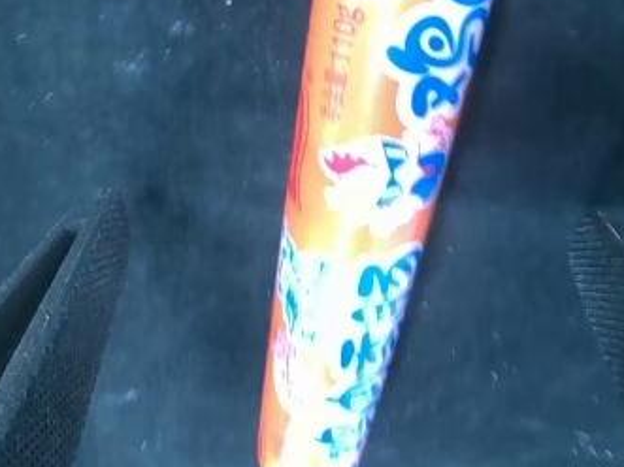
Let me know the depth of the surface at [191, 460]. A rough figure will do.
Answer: 18 centimeters
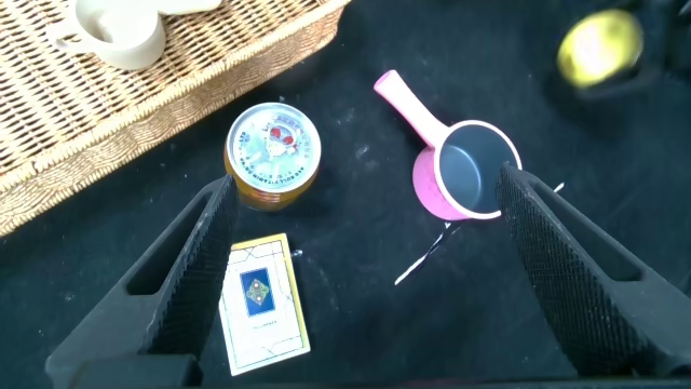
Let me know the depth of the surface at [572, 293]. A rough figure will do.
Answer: 8 centimeters
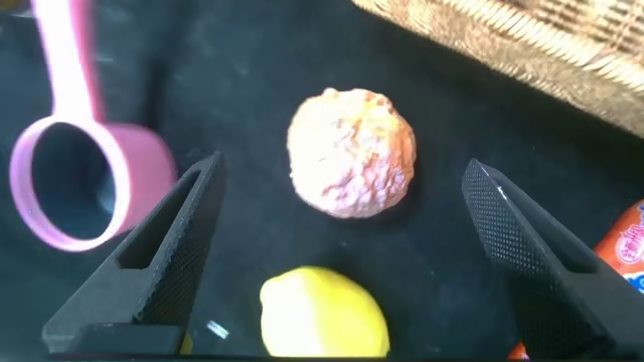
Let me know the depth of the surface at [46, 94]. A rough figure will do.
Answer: 27 centimeters
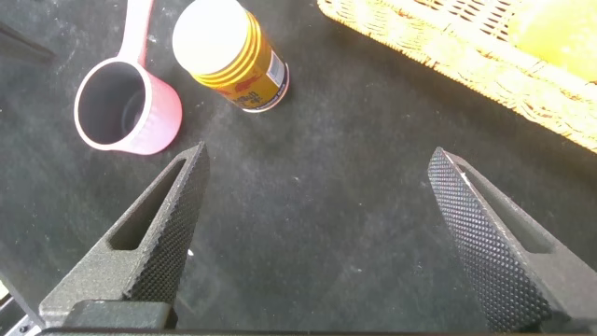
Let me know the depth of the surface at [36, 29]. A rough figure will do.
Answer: 40 centimeters
